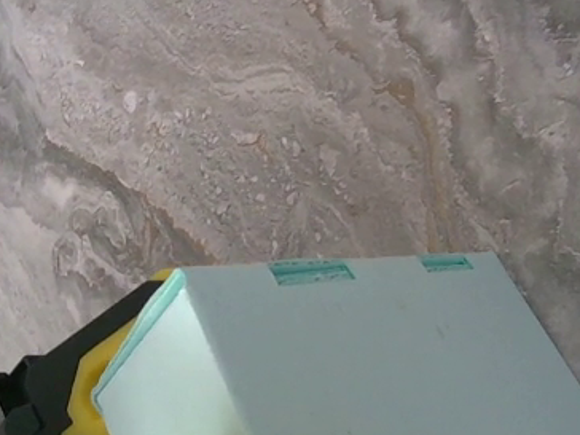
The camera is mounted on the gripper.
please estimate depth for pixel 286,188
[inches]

8.8 in.

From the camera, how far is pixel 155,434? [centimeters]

10.1 cm.

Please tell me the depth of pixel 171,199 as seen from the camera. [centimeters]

27.1 cm.

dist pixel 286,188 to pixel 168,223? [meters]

0.073 m.

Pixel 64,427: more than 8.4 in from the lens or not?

No.

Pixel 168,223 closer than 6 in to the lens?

No.

